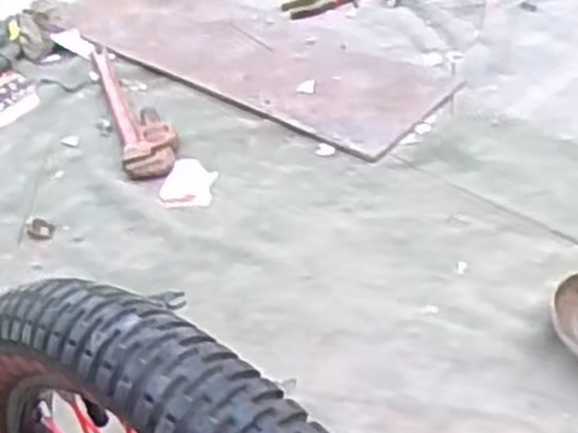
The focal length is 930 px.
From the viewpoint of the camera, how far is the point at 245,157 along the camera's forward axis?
4.179 ft

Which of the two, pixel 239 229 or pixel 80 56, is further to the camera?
pixel 80 56

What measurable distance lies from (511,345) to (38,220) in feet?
1.928

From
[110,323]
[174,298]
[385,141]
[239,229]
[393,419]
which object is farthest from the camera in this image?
[385,141]

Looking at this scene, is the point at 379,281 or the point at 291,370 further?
the point at 379,281

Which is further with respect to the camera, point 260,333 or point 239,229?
point 239,229

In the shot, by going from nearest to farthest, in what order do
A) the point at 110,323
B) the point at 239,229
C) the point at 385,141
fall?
the point at 110,323, the point at 239,229, the point at 385,141

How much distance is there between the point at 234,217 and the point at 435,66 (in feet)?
1.491

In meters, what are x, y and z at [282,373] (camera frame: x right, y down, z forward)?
(-0.006, 0.158, 0.935)

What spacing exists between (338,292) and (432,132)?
352 mm

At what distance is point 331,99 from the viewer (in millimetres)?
1368

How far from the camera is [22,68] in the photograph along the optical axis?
4.537 feet

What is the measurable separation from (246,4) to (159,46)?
195 millimetres

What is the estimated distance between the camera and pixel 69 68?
1.402m

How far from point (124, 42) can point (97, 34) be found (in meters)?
0.052

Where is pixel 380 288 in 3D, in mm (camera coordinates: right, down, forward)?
(105, 84, 1080)

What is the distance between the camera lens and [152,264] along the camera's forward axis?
1.111 m

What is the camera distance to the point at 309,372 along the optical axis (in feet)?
3.124

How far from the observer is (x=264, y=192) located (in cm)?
121.2

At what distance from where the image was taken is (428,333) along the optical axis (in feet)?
3.396

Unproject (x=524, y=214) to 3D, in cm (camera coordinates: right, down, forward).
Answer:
(29.6, -0.3, 119.3)

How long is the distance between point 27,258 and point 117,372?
2.494ft

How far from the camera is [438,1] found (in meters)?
1.578
